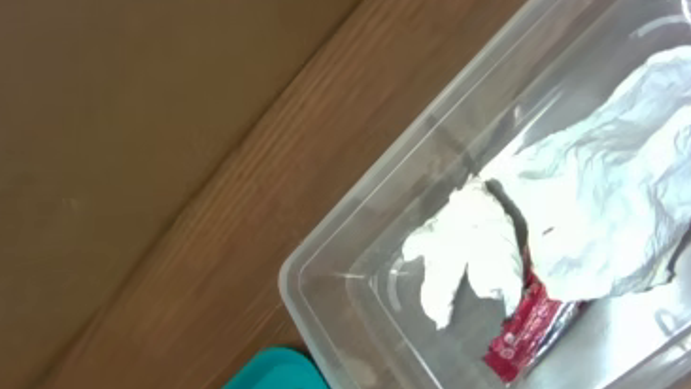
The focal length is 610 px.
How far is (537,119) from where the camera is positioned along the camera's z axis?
434mm

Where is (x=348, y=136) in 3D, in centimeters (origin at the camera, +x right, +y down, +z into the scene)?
(0.1, -4.8, 52.5)

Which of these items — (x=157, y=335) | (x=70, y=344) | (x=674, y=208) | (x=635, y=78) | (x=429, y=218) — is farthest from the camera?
(x=70, y=344)

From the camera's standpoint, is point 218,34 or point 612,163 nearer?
point 612,163

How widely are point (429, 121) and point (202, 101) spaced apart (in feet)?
0.768

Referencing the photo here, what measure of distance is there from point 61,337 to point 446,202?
487 mm

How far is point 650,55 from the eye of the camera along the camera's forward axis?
0.403m

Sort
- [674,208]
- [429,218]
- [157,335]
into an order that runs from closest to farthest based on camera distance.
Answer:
[674,208]
[429,218]
[157,335]

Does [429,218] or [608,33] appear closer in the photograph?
[608,33]

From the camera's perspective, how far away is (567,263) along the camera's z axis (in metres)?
0.374

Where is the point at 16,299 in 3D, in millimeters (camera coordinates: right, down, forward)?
(-329, 104, 582)

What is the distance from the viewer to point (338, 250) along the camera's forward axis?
43.0cm

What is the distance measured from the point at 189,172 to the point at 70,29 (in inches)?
8.22

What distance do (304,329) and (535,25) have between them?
228 millimetres

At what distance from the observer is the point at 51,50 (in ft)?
1.337

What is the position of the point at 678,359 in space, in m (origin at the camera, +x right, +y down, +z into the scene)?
(0.196, 0.098, 0.372)

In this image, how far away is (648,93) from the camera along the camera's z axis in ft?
1.236

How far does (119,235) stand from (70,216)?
0.068m

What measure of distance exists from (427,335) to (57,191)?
32.8 centimetres

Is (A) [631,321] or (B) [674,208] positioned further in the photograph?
(A) [631,321]

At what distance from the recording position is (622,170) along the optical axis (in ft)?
1.152

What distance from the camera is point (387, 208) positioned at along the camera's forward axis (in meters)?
0.435

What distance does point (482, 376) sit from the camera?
1.423 ft
